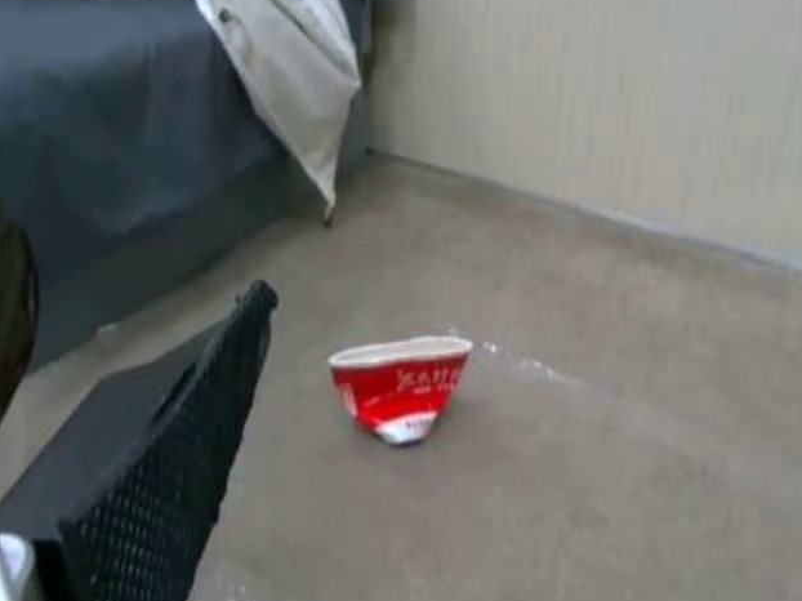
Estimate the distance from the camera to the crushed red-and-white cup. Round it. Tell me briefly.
I'd estimate 72 cm.
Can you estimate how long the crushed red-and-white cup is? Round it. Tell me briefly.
Around 13 cm long.
